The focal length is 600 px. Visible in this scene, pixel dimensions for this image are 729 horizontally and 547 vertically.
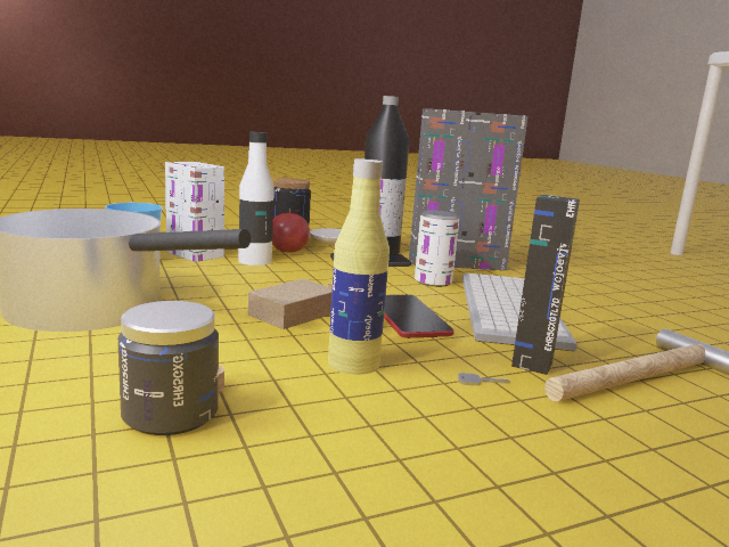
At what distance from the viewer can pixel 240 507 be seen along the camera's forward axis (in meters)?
0.430

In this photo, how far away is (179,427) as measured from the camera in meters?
0.510

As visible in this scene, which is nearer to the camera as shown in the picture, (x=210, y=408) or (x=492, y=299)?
(x=210, y=408)

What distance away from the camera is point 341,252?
632 mm

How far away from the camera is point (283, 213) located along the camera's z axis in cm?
117.4

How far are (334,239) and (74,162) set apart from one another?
5.283 feet

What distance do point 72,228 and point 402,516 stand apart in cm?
66.8

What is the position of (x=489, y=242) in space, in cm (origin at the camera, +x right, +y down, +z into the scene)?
(24.0, -6.0, 114.5)

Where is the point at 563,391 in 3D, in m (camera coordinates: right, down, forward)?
(0.206, 0.122, 0.616)

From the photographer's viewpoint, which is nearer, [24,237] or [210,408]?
[210,408]

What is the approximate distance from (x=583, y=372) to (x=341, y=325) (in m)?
0.268

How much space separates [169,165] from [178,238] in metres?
0.421

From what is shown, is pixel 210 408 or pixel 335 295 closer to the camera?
pixel 210 408

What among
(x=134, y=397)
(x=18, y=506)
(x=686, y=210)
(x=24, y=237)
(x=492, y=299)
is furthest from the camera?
(x=686, y=210)

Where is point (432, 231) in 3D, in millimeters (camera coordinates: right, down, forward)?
(113, -69, 992)

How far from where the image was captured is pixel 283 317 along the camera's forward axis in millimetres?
770

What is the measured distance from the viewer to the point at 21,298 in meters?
0.707

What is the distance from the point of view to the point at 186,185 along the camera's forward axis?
1.040 metres

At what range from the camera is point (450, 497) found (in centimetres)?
45.9

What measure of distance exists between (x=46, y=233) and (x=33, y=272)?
0.171 m

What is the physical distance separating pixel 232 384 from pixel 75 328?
241mm

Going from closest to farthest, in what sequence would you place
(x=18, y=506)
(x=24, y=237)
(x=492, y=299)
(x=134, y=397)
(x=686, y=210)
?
(x=18, y=506) < (x=134, y=397) < (x=24, y=237) < (x=492, y=299) < (x=686, y=210)

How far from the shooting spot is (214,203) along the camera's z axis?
106.5 centimetres
